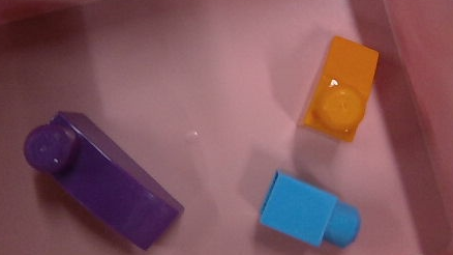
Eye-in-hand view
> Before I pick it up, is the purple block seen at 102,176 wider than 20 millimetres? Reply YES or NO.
YES
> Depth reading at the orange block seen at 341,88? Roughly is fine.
268 millimetres
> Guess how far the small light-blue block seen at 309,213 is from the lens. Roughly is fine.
282 millimetres
